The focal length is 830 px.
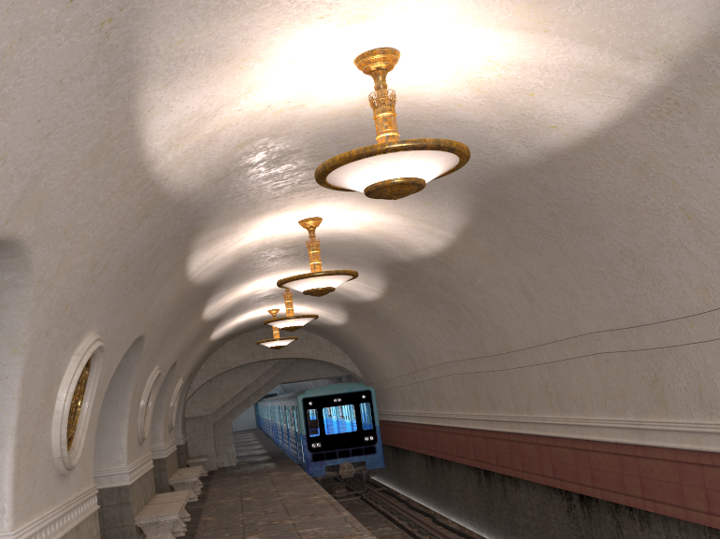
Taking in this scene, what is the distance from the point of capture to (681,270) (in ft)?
22.7

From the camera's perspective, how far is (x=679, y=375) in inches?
300

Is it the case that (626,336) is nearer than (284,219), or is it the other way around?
(626,336)

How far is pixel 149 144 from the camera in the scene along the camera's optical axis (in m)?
5.05

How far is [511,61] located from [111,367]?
5.43 meters

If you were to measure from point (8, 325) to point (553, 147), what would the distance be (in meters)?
4.29

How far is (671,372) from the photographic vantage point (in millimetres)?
7728

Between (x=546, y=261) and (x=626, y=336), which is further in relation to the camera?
(x=546, y=261)

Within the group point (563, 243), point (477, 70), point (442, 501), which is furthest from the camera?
point (442, 501)

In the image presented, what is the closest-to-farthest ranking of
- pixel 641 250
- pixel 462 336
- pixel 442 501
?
pixel 641 250 < pixel 462 336 < pixel 442 501

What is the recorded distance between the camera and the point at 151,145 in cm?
508

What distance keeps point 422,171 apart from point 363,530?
23.6 feet

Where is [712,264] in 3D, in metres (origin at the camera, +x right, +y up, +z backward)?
(2.69, 0.03, -6.50)

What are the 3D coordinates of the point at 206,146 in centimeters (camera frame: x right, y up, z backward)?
(-110, 88, -590)

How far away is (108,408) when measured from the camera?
11.1m

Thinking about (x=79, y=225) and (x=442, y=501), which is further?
(x=442, y=501)

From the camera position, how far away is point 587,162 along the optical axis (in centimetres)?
668

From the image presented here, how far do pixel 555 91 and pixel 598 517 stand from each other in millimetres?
6043

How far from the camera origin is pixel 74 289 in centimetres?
577

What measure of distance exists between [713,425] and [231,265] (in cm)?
656

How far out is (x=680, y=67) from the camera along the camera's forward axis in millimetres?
5065

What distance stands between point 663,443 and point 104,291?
5398mm

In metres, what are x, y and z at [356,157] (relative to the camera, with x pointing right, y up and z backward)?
(-0.02, 0.67, -4.97)
